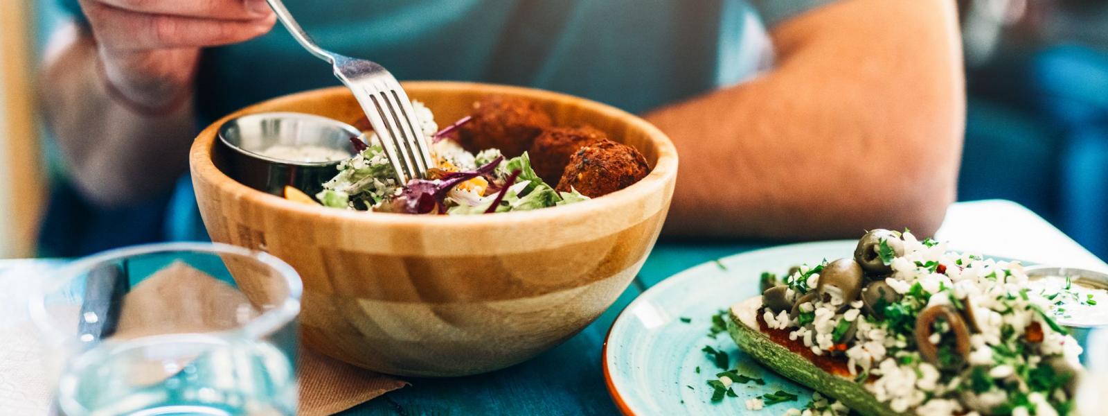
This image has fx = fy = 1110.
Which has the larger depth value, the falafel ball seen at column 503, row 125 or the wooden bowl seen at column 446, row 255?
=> The falafel ball.
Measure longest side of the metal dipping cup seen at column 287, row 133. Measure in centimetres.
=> 7.2cm.
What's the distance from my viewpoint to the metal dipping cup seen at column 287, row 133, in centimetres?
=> 56.6cm.
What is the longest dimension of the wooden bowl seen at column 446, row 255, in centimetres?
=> 17.7cm.
